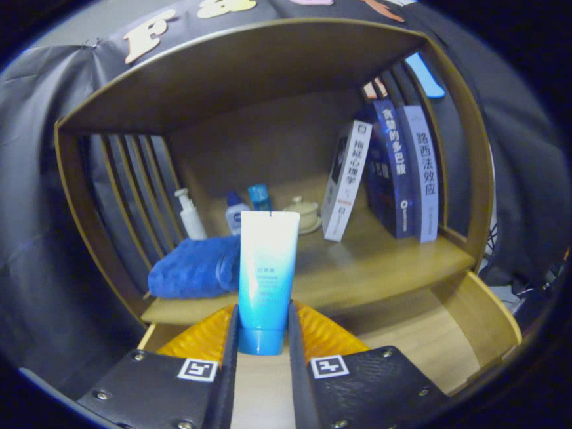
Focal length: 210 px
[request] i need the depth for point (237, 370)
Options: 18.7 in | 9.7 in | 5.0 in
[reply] 9.7 in
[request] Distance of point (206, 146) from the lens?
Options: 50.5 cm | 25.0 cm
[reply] 50.5 cm
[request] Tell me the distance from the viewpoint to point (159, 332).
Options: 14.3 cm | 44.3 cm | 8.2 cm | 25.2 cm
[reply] 25.2 cm
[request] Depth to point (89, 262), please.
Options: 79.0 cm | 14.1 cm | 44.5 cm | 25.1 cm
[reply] 44.5 cm
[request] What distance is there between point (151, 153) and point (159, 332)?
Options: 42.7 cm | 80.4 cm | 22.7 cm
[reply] 42.7 cm
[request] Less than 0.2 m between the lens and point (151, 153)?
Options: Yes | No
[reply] No
